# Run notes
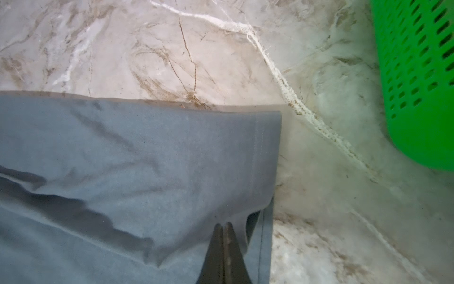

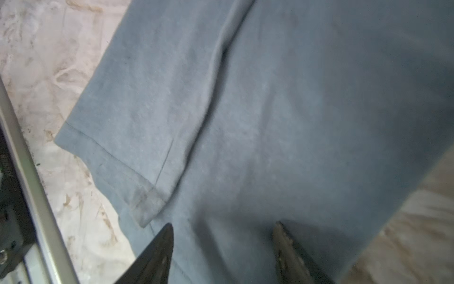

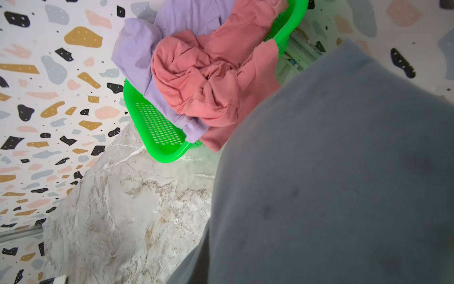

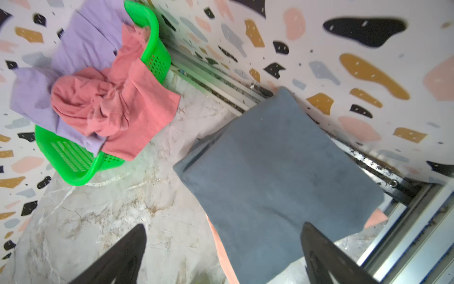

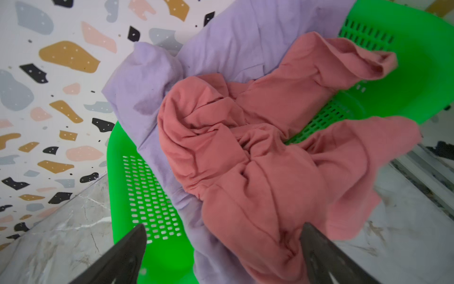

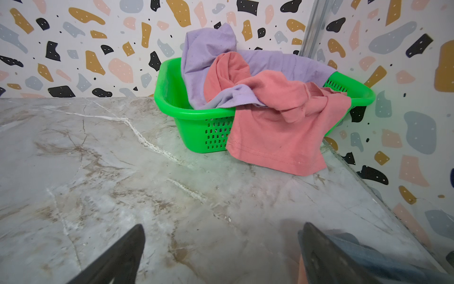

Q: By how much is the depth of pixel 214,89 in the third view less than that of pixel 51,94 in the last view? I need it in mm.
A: 194 mm
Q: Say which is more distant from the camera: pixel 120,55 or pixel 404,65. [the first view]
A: pixel 120,55
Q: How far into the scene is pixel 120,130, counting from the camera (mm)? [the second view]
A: approx. 144 mm
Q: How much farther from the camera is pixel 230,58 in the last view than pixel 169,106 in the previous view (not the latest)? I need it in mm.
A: 128 mm
